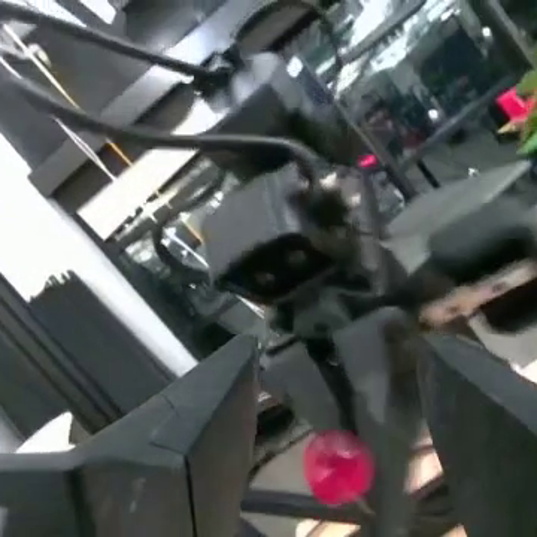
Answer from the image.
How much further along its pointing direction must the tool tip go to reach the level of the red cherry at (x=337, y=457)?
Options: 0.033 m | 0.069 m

0.033 m

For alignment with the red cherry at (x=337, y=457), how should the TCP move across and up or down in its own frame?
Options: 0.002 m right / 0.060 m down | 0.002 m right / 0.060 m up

0.002 m right / 0.060 m down

